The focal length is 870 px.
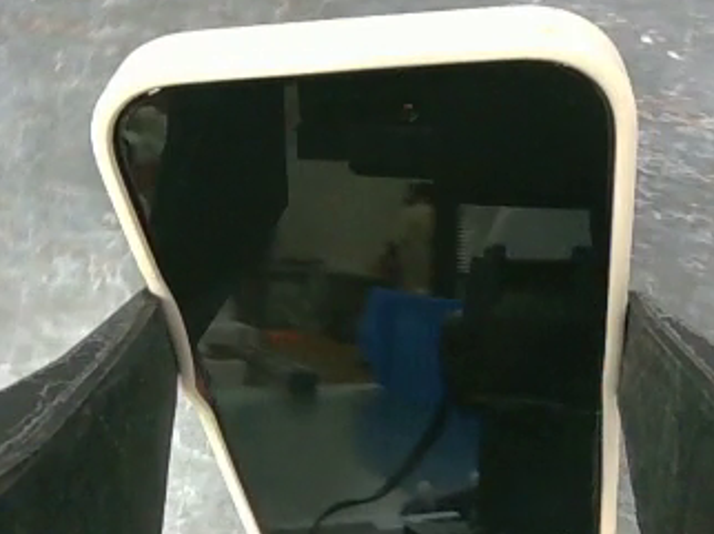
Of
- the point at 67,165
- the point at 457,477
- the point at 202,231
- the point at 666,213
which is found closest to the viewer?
the point at 202,231

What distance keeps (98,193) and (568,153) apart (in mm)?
221

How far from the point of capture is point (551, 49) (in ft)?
0.34

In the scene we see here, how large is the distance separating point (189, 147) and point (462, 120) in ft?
0.12

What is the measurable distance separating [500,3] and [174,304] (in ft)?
0.66

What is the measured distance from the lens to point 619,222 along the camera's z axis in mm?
121

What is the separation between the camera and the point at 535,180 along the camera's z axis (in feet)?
0.39

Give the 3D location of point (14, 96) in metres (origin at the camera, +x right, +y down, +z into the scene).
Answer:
(-0.120, -0.060, 0.309)

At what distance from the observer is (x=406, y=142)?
0.12m

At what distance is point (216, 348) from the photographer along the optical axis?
147 millimetres

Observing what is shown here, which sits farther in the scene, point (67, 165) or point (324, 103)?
point (67, 165)

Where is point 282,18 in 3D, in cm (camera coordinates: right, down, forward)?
(-2.6, -8.8, 30.3)

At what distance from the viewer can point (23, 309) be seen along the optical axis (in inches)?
11.81

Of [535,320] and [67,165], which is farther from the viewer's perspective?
[67,165]

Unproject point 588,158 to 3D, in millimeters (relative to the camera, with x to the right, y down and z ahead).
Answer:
(31, -15, 115)

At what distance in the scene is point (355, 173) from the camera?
4.77 inches

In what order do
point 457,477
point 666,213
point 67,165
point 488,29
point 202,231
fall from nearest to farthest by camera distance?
point 488,29
point 202,231
point 457,477
point 666,213
point 67,165

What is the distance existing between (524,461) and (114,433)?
0.08 metres

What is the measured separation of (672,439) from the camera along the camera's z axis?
11.5 centimetres

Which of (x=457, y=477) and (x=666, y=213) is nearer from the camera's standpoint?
(x=457, y=477)

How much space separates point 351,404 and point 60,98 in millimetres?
204

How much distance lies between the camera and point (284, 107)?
0.376ft

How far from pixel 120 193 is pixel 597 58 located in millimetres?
70
